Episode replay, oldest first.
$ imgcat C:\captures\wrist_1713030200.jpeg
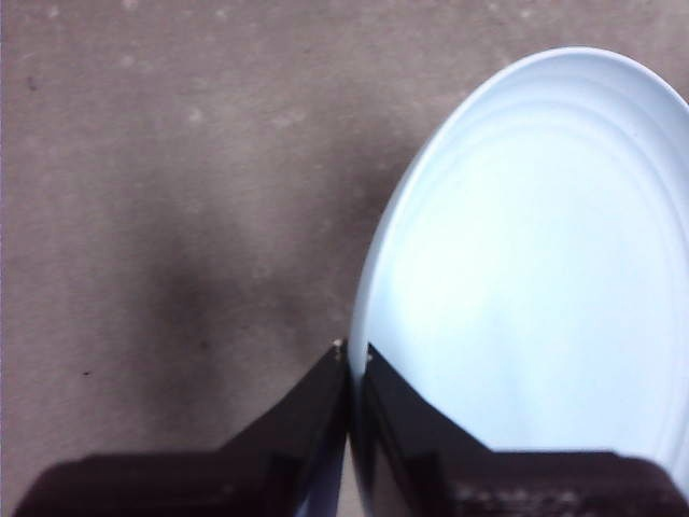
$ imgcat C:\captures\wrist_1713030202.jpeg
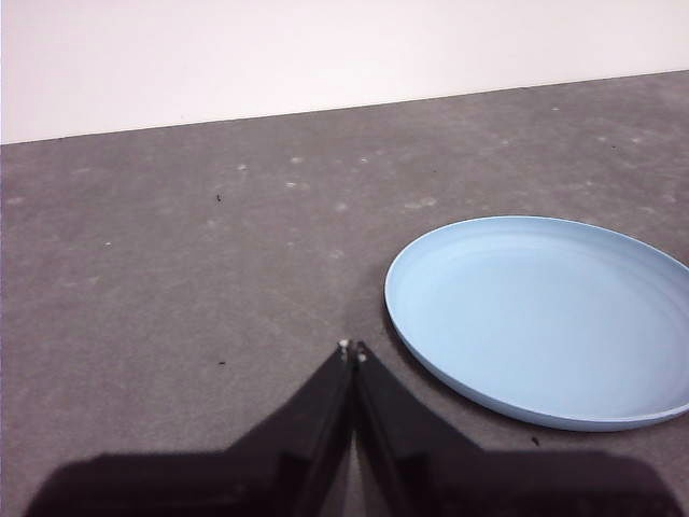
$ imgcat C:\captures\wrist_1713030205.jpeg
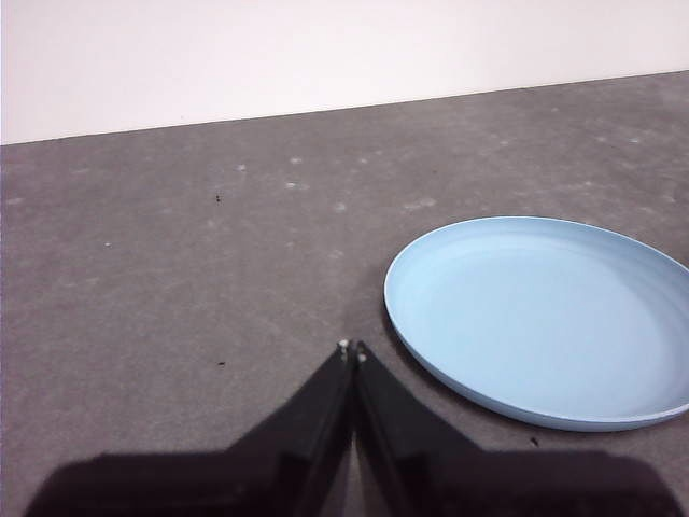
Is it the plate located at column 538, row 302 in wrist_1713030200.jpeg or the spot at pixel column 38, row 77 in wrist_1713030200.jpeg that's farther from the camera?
the spot at pixel column 38, row 77 in wrist_1713030200.jpeg
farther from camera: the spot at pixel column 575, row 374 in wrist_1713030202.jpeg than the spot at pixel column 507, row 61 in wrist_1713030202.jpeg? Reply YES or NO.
NO
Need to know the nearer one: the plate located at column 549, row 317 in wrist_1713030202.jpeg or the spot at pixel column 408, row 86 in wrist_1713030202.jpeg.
the plate located at column 549, row 317 in wrist_1713030202.jpeg
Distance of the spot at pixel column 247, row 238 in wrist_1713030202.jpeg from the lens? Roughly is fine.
43 centimeters
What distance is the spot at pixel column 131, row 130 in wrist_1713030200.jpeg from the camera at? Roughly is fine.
40 centimeters
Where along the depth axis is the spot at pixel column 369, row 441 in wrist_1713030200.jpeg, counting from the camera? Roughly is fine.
10 centimeters
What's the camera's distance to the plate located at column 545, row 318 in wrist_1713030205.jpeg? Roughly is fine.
32 centimeters
